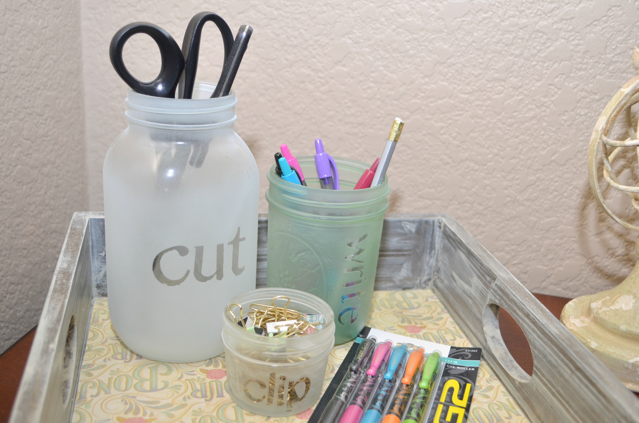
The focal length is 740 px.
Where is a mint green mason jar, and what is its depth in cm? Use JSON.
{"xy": [327, 240], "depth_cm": 51.6}
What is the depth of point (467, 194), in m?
0.685
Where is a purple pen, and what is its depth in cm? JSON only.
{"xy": [326, 168], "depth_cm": 54.6}
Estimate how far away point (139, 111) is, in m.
0.464
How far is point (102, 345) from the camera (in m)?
0.518
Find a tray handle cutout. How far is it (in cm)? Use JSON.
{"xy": [500, 344], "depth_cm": 52.7}
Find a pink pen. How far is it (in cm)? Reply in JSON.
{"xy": [292, 161], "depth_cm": 54.0}
